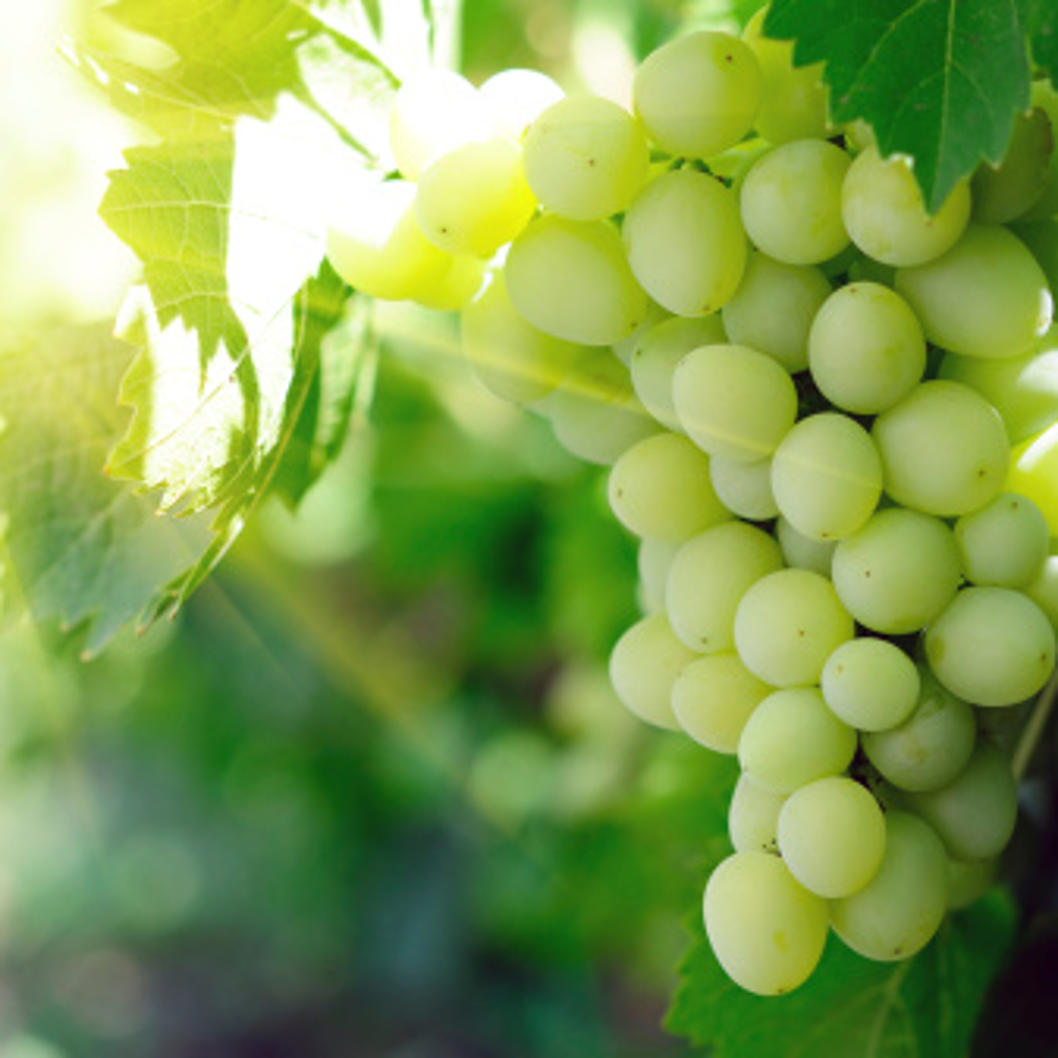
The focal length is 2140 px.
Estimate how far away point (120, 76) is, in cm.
32.9
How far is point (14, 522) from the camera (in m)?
0.380
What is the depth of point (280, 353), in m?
0.325
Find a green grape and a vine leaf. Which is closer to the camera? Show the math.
Green grape: pixel (981, 296), depth ~ 29.9 cm
Vine leaf: pixel (852, 996), depth ~ 36.2 cm
Comparison: 29.9 < 36.2
Closer: green grape
